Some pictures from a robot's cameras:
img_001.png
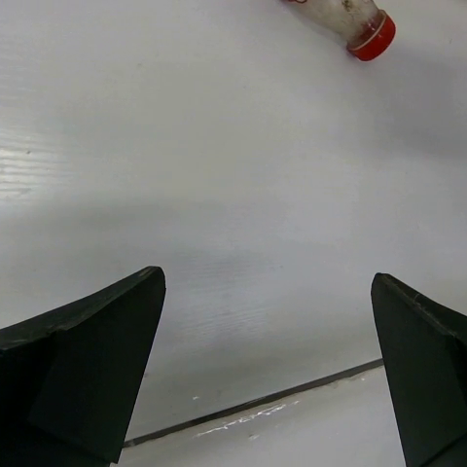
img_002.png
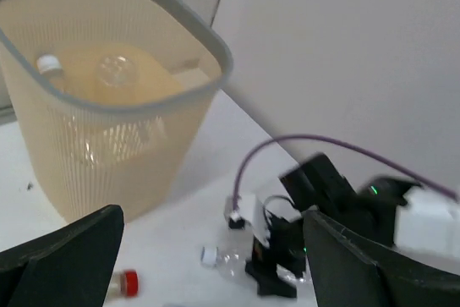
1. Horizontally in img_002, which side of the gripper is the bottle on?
left
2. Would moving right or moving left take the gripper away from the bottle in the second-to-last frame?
left
